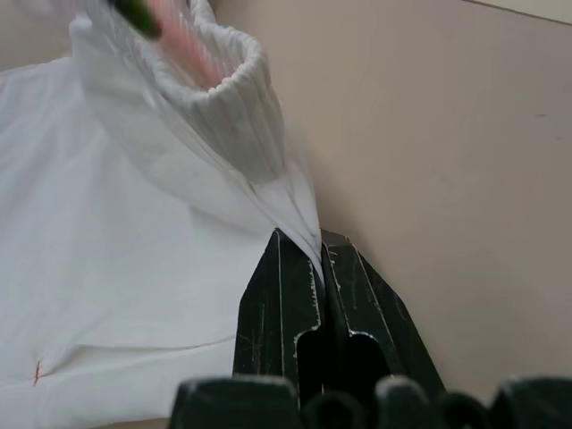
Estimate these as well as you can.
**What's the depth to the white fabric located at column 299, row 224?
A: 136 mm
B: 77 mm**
B

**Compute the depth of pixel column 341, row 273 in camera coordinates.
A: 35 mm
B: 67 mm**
B

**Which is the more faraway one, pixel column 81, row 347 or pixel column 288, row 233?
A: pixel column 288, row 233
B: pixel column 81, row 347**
B

